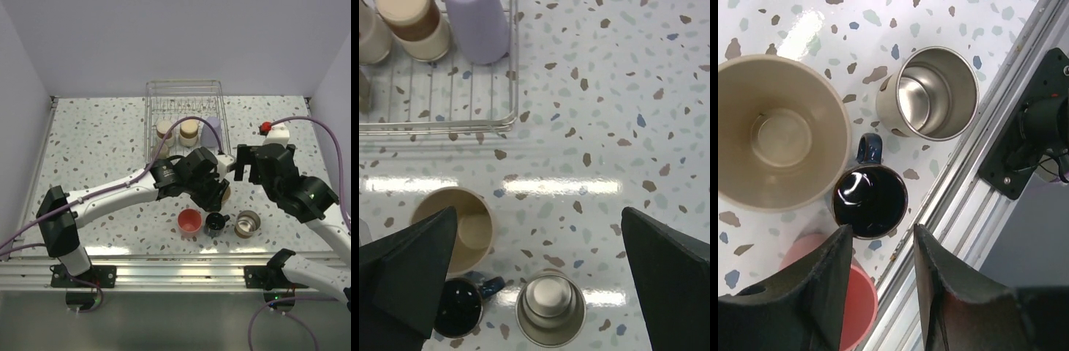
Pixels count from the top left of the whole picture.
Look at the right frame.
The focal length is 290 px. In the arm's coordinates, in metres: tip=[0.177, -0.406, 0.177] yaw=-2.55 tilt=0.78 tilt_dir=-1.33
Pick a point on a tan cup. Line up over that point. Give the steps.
Tan cup: at (764, 132)
Going straight down, the gripper lands at: (844, 186)
Error right in the image ≈ -0.072 m
Error up in the image ≈ 0.052 m
Image right, in the arm's axes = (cos(yaw), sin(yaw)) = (cos(-2.55), sin(-2.55)) = (-0.830, -0.558)
Image up, in the arm's axes = (-sin(yaw), cos(yaw)) = (0.558, -0.830)
Move = error right × image right + error up × image up = -0.072 × (-0.830, -0.558) + 0.052 × (0.558, -0.830) = (0.089, -0.003) m
Goal = tip + move = (0.177, -0.406) + (0.089, -0.003) = (0.266, -0.409) m
Length of the move = √(0.089² + (-0.003)²) = 0.089 m
Already lined up (within 0.02 m)? 0.089 ≥ 0.02, so no
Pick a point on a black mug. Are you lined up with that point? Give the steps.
Black mug: at (870, 201)
Going straight down, the gripper lands at: (844, 186)
Error right in the image ≈ 0.022 m
Error up in the image ≈ -0.014 m
Image right, in the arm's axes = (cos(yaw), sin(yaw)) = (cos(-2.55), sin(-2.55)) = (-0.830, -0.558)
Image up, in the arm's axes = (-sin(yaw), cos(yaw)) = (0.558, -0.830)
Move = error right × image right + error up × image up = 0.022 × (-0.830, -0.558) + (-0.014) × (0.558, -0.830) = (-0.026, -0.001) m
Goal = tip + move = (0.177, -0.406) + (-0.026, -0.001) = (0.151, -0.407) m
Length of the move = √((-0.026)² + (-0.001)²) = 0.026 m
Lined up (within 0.02 m)? 0.026 ≥ 0.02, so no
